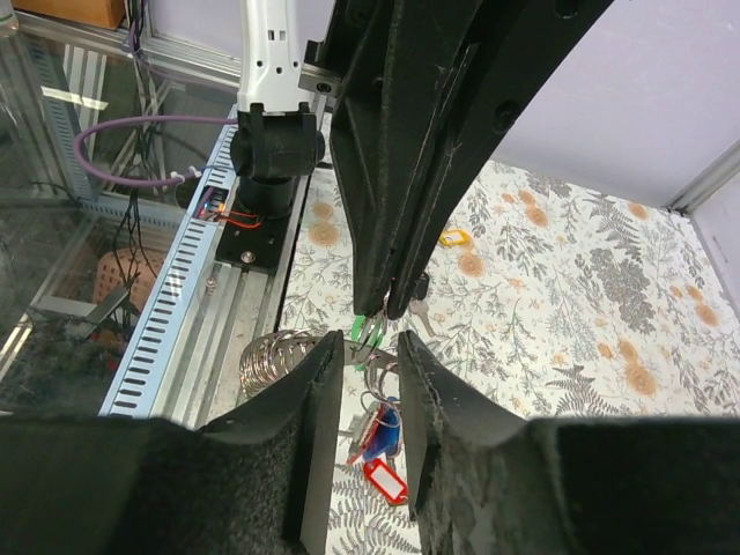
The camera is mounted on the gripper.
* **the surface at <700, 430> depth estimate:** 3.4 centimeters
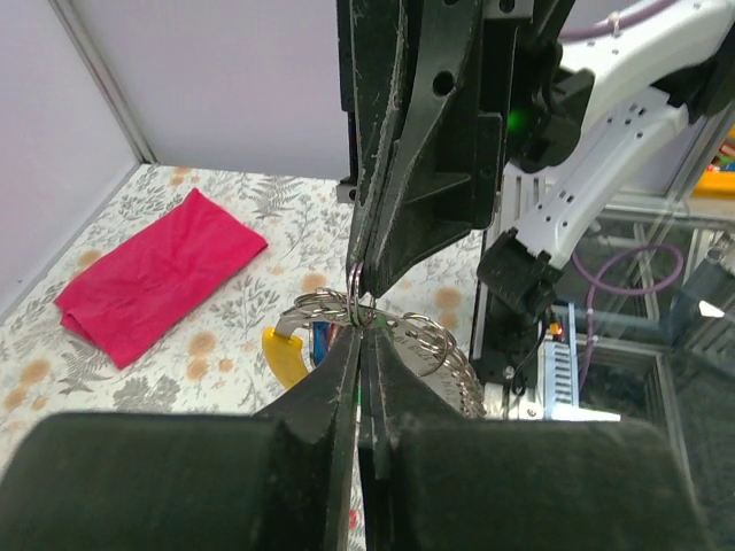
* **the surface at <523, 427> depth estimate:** 3.3 centimeters
